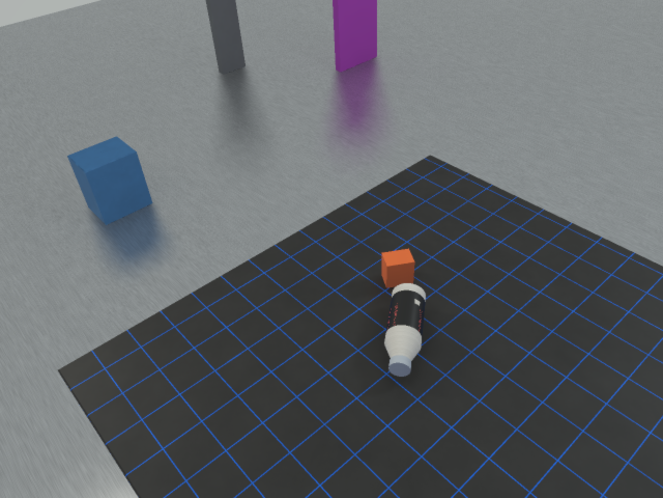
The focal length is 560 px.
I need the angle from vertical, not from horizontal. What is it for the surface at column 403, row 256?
approx. 90 degrees

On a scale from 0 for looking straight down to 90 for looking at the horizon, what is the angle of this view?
approx. 49 degrees

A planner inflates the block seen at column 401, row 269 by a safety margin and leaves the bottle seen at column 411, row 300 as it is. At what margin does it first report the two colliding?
approx. 3.8cm

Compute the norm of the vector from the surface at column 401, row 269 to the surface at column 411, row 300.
approx. 8.3cm

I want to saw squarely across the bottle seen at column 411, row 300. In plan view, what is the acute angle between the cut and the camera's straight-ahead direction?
approx. 79 degrees

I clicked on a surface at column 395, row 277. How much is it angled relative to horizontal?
approx. 90 degrees

